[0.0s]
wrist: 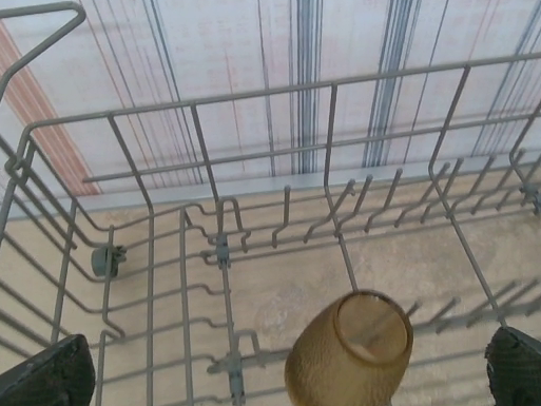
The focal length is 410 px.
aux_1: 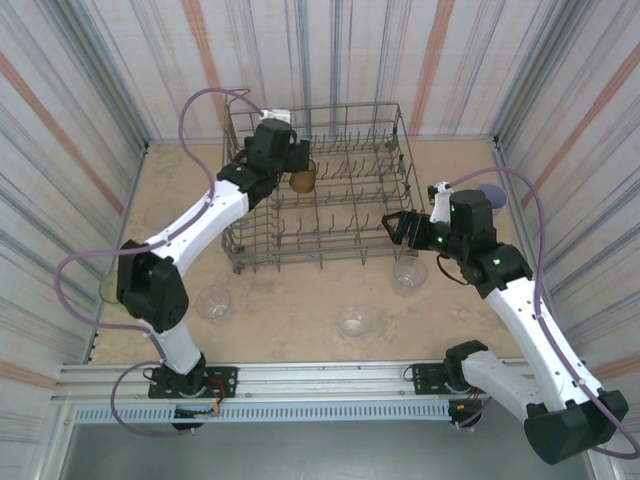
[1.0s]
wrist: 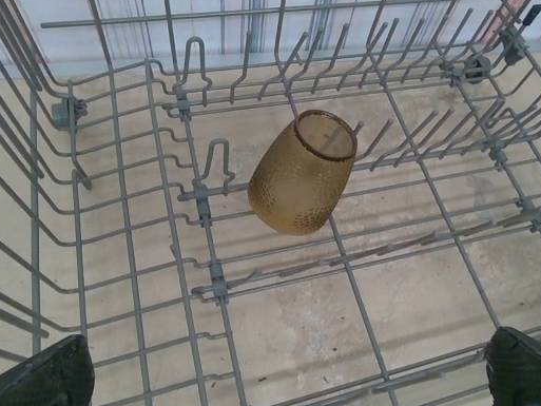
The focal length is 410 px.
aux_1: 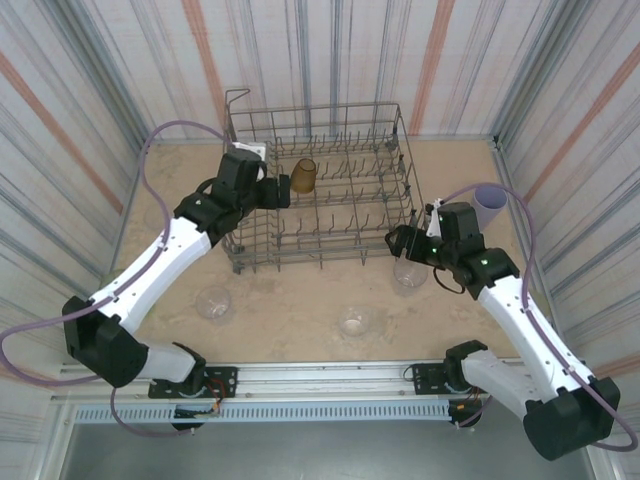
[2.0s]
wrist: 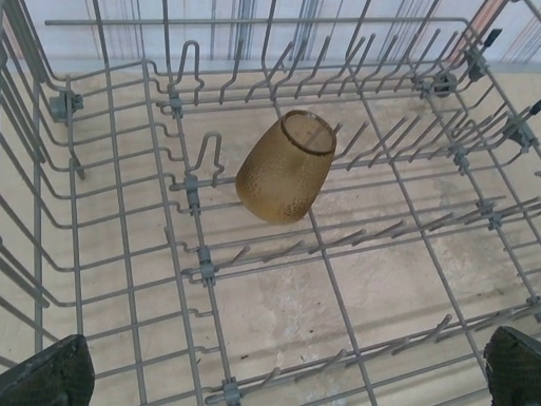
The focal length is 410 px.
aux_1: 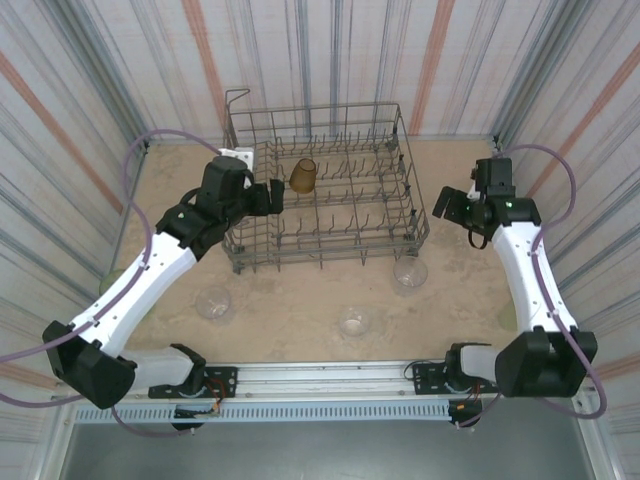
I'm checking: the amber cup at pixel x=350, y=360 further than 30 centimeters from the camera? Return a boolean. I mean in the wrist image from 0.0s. False
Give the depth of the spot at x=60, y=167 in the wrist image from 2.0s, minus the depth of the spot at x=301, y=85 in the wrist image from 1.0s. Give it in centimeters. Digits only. -6.3
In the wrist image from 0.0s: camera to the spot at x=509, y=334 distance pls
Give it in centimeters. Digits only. 8.2
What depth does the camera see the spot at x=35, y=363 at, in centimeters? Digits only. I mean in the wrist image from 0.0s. 7.8
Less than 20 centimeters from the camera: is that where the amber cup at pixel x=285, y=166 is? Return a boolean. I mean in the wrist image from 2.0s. False
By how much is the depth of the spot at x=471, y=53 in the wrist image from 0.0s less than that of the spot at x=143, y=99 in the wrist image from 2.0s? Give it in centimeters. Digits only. 8.7
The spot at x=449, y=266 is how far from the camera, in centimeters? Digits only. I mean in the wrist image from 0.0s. 39.4
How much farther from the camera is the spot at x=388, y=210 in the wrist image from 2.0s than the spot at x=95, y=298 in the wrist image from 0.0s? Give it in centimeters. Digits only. 6.1
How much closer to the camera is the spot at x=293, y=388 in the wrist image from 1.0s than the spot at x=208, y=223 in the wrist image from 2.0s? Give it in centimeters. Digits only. 8.6
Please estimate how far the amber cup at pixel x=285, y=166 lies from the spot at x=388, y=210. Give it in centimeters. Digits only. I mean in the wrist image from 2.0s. 18.4
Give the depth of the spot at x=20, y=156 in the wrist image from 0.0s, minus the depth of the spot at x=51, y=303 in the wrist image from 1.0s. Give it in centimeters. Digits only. -6.3
